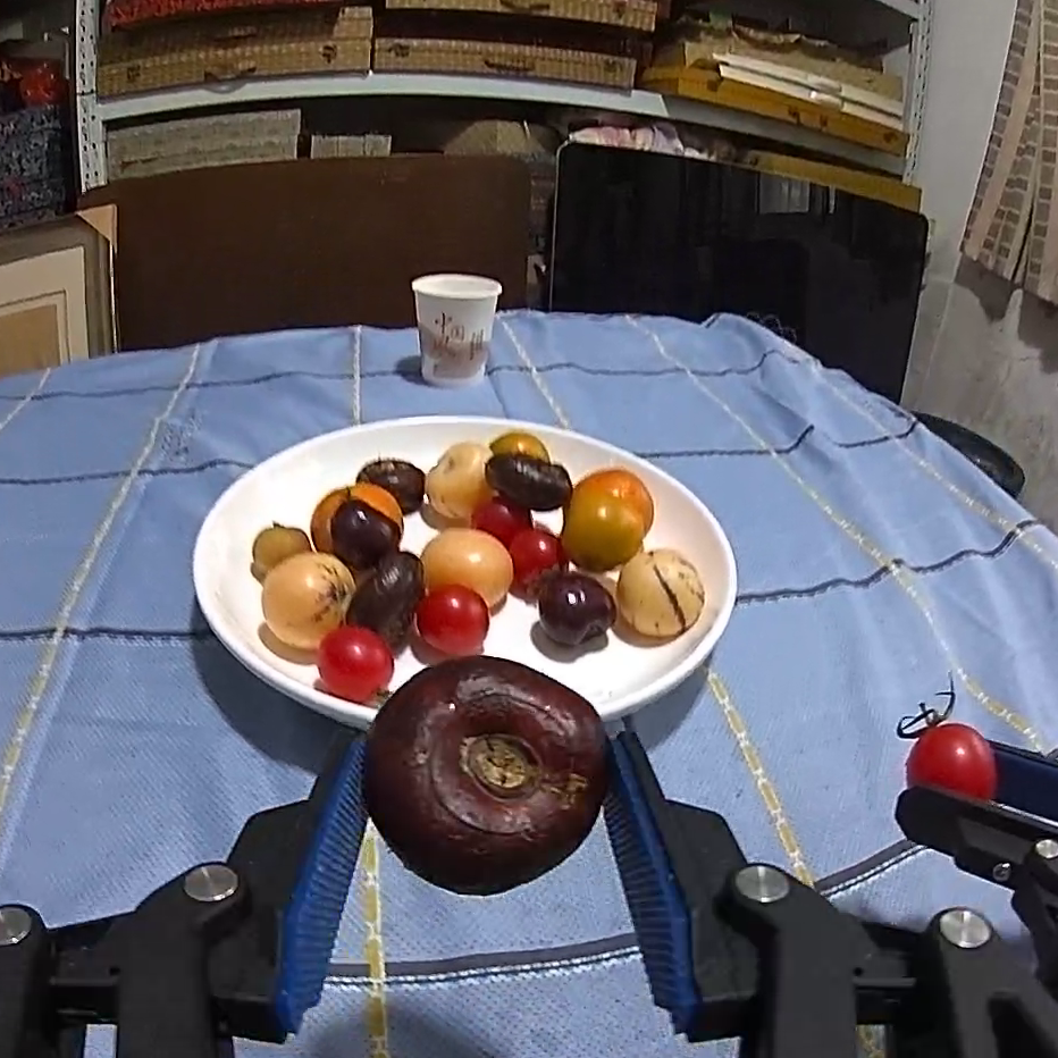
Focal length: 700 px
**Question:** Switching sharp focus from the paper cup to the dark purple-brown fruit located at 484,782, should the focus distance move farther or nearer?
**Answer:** nearer

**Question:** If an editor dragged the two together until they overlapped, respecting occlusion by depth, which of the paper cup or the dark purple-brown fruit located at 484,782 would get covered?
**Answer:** the paper cup

